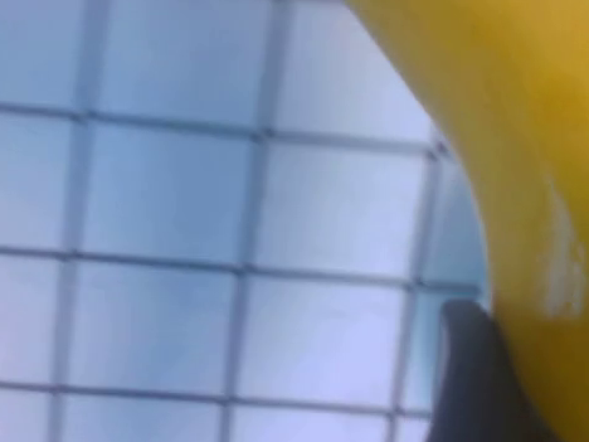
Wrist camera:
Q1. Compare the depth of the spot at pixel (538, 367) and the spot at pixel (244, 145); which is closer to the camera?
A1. The spot at pixel (538, 367)

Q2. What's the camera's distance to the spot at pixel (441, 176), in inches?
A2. 8.2 inches

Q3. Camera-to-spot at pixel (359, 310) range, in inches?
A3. 8.4 inches

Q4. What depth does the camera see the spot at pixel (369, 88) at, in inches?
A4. 8.2 inches

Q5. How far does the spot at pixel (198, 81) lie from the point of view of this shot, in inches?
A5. 8.2 inches

